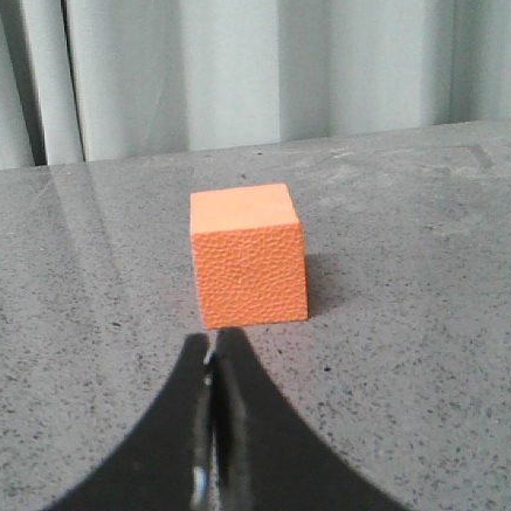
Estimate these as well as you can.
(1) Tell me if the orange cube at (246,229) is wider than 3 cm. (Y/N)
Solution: Y.
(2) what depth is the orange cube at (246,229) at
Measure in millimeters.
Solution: Approximately 297 mm.
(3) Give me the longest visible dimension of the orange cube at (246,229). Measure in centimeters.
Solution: Approximately 8.2 cm.
